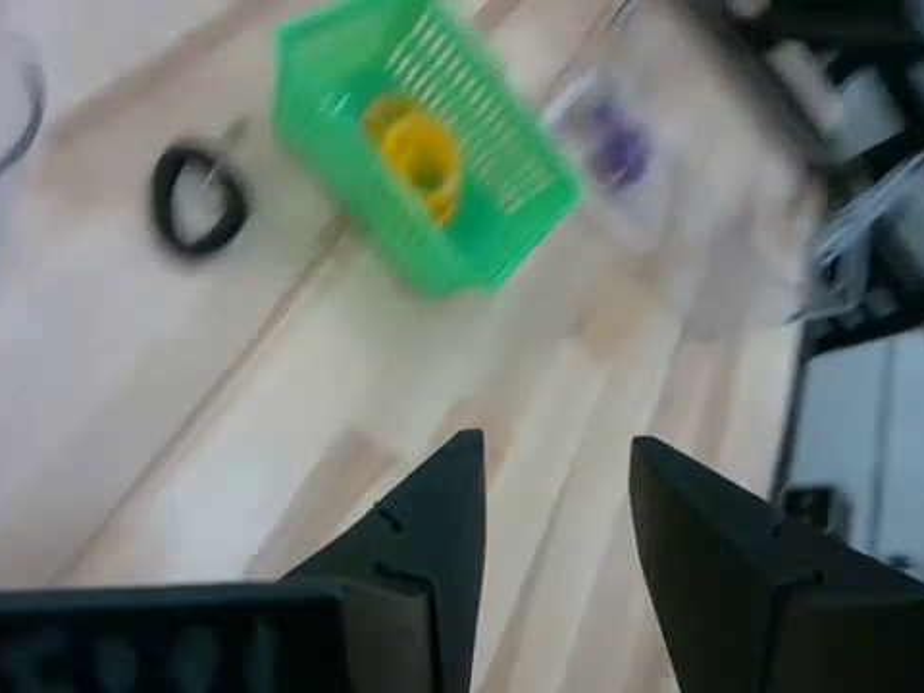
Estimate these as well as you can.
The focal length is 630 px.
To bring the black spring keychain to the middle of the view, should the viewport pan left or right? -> Left
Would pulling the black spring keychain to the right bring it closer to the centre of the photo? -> Yes
